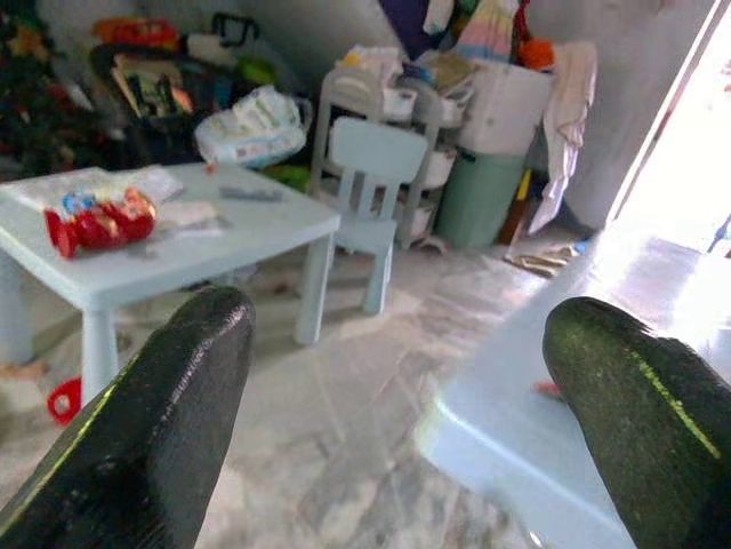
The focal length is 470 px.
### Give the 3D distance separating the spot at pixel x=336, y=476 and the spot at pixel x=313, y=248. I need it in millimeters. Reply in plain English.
Around 606 mm.

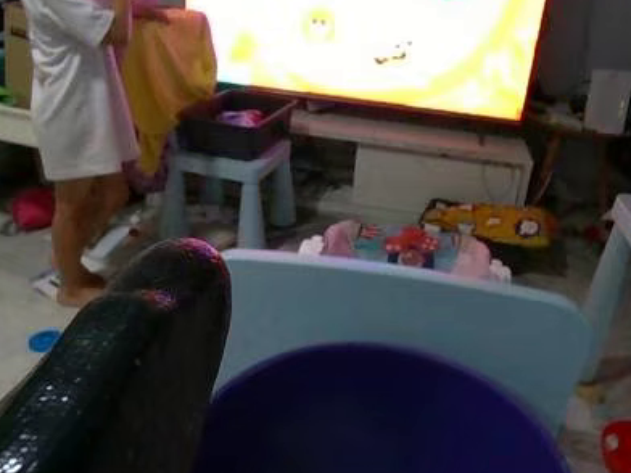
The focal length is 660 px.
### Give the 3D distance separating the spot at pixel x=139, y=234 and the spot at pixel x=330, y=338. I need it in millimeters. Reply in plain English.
Around 1400 mm.

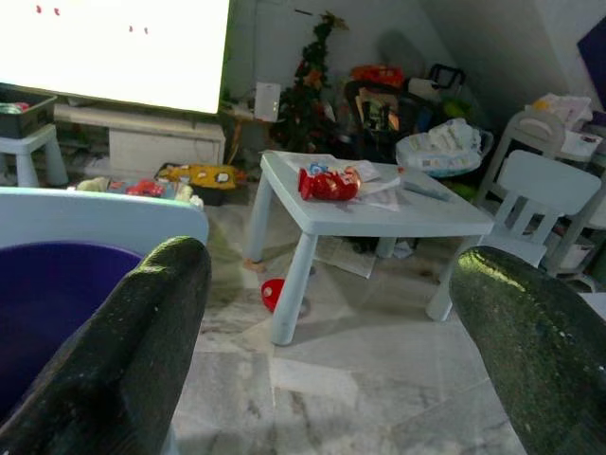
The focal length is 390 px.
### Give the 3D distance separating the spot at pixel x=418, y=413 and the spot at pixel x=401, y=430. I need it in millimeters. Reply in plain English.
Around 87 mm.

